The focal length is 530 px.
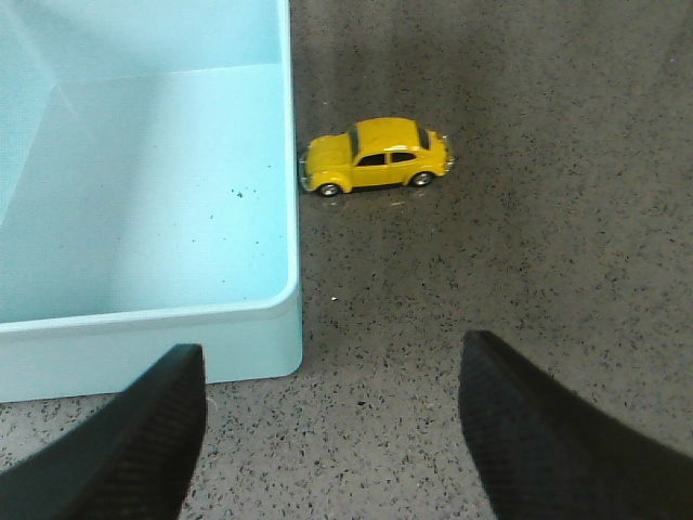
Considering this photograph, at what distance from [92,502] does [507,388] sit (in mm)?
64

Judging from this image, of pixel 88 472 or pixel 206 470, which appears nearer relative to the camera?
pixel 88 472

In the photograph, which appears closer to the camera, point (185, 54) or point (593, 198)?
point (593, 198)

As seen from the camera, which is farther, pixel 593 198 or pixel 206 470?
pixel 593 198

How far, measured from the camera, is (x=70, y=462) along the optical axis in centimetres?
7.1

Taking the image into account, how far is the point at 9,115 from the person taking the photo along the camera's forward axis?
0.420 metres

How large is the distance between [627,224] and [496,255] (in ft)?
0.309

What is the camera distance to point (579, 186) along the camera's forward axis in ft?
1.275

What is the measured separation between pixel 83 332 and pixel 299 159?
229 mm

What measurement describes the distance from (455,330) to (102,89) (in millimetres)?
377

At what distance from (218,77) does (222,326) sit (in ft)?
1.021

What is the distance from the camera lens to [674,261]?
1.142ft

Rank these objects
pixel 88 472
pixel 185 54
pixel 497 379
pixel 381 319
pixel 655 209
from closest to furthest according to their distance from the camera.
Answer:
pixel 88 472 < pixel 497 379 < pixel 381 319 < pixel 655 209 < pixel 185 54

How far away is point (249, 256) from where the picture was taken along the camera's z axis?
1.199 feet

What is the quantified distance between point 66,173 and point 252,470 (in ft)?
0.913

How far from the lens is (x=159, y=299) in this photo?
34.9 cm

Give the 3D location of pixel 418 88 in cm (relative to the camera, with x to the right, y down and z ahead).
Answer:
(6.2, -12.9, 46.4)

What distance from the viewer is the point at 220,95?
0.468 metres

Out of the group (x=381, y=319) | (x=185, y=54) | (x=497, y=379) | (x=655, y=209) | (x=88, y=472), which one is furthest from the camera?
(x=185, y=54)

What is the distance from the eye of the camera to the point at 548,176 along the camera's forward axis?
397mm

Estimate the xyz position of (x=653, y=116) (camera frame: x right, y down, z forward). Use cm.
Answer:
(24.4, -9.5, 42.6)

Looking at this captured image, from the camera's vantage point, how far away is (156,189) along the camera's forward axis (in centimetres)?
40.7

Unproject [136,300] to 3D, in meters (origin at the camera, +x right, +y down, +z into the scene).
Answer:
(-0.138, 0.042, 0.349)
